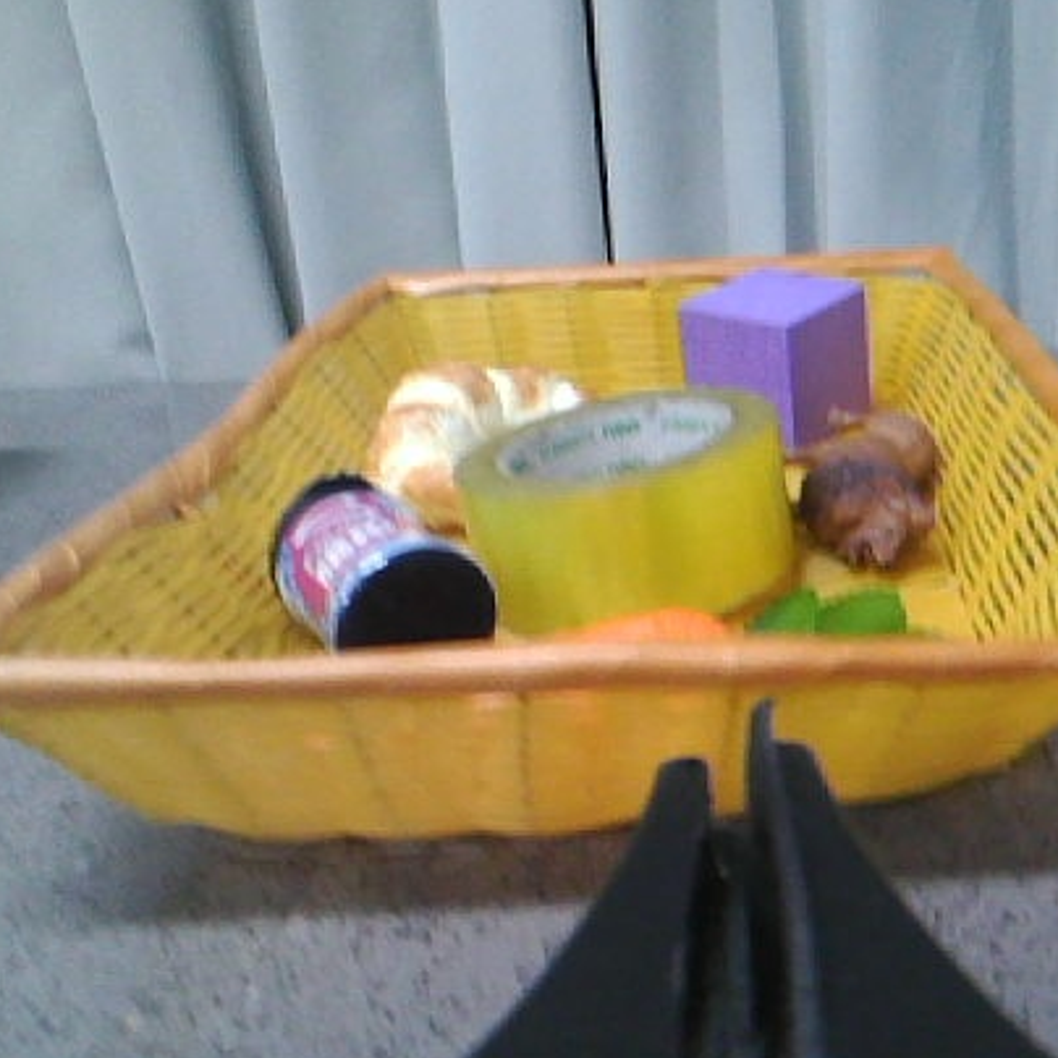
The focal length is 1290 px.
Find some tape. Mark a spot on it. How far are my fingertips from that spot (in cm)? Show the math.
Where the fingertips would meet: at (748, 852), depth ≈ 11.7 cm
Tape: at (637, 501), depth ≈ 38.7 cm
Ahead = object depth - fingertip depth = 38.7 - 11.7 = 27.0 cm
Right of the fingertips ≈ -2.6 cm
Down from the fingertips ≈ -3.1 cm
Straight-line distance = √(ahead² + right² + down²) = √(27.0² + (-2.6)² + (-3.1)²) = 27.3 cm
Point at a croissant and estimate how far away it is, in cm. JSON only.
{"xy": [446, 409], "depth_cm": 50.3}
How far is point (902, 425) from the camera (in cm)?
50.1
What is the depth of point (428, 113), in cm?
74.9
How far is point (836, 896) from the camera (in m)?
0.087
